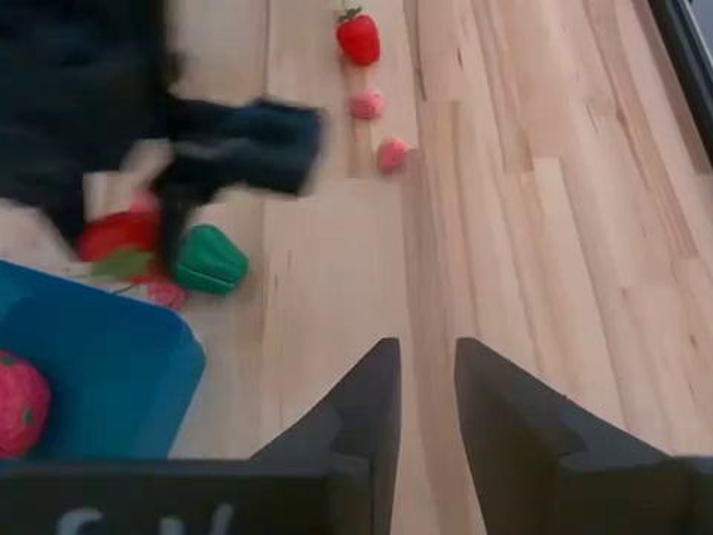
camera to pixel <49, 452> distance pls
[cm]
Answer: 34.8
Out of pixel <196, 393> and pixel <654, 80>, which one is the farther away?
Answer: pixel <654, 80>
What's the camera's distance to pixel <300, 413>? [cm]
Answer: 34.6
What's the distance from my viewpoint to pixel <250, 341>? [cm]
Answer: 36.9
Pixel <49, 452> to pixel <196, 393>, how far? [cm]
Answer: 10.6
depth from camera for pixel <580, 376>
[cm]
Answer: 34.2
